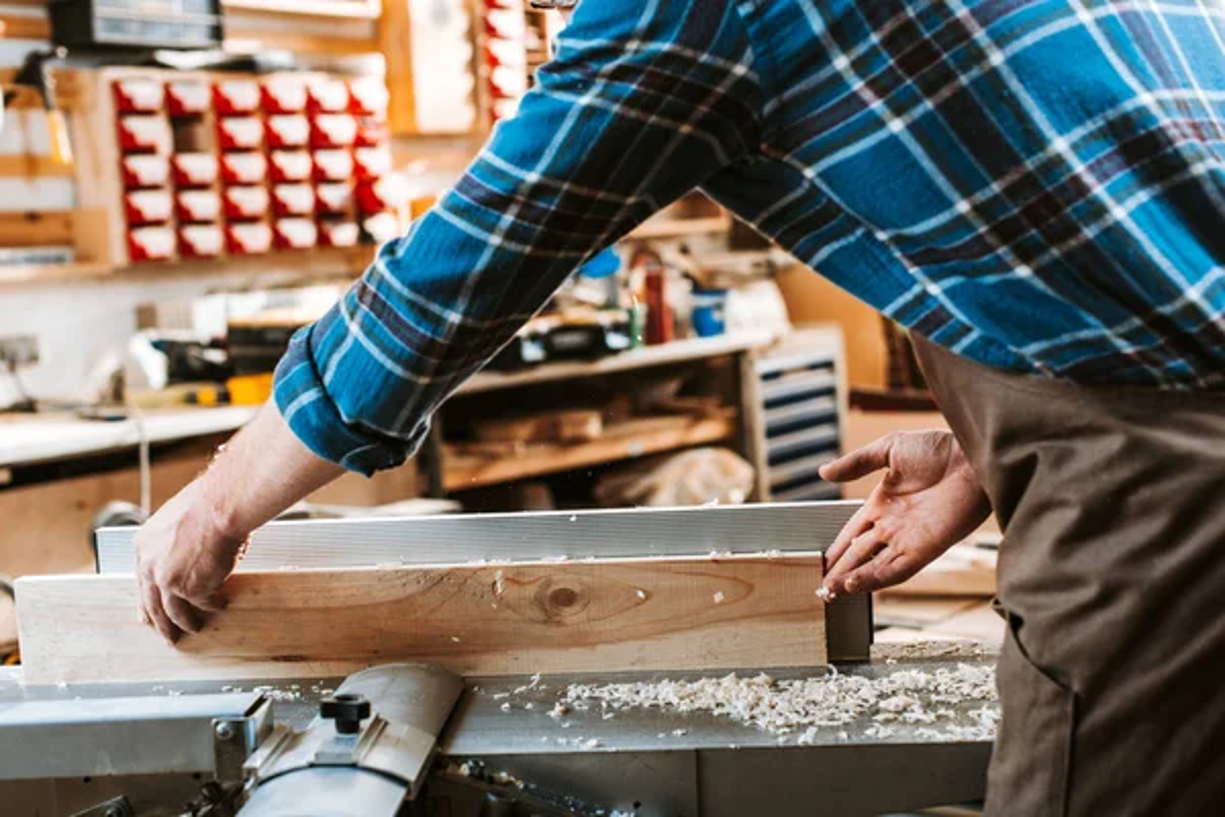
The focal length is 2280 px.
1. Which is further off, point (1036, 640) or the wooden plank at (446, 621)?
The farther one is the wooden plank at (446, 621).
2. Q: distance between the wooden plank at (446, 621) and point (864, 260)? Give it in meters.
It comes to 0.558 m.
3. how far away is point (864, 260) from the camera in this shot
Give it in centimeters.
166.4 cm.
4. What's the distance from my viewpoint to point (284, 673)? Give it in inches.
That's 80.1 in.
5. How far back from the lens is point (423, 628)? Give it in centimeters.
I'd say 200.6 cm.
